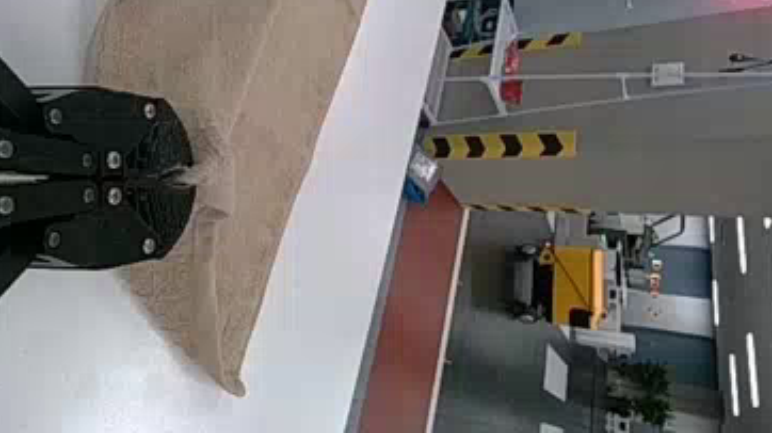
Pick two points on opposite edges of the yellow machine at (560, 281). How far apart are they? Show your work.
Real size ≈ 69.5 cm
Endpoints: (557, 322), (564, 248)
Apparent size = √((564 − 557)² + (322 − 248)²) = 74 px
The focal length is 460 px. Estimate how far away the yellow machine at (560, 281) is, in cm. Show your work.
Distance from the camera = focal length × real size / apparent size = 460 × 69.5 / 74 = 432.0 cm
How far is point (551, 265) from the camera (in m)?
4.414
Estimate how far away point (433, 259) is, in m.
2.843
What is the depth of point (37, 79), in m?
0.273
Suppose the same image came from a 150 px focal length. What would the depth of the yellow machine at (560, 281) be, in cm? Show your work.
Distance from the camera = focal length × real size / apparent size = 150 × 69.5 / 74 = 140.9 cm
